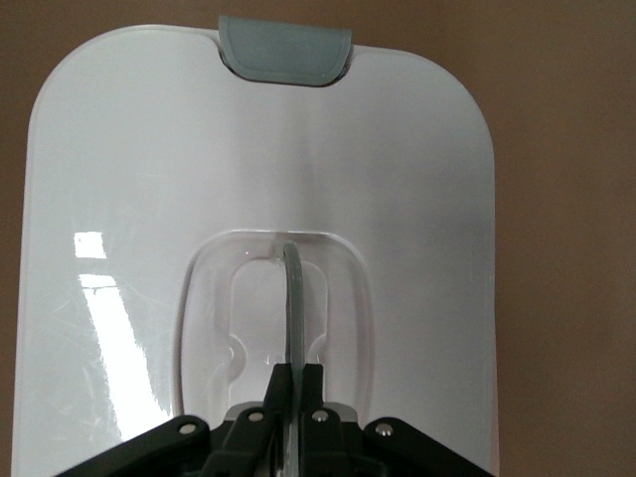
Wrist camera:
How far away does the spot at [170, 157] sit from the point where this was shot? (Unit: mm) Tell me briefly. The z-distance from the camera to the spot at [170, 157] is 191 mm.
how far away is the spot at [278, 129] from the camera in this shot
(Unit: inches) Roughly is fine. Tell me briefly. The distance between the lens and the spot at [278, 129] is 8 in.
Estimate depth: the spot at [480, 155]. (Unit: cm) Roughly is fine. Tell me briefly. Relative to the camera, the spot at [480, 155] sits at a depth of 21 cm.
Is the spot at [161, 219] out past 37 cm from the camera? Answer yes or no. No
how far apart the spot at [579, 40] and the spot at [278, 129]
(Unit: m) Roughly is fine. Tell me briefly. The spot at [579, 40] and the spot at [278, 129] are 0.36 m apart.
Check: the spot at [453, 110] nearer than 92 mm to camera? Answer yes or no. No
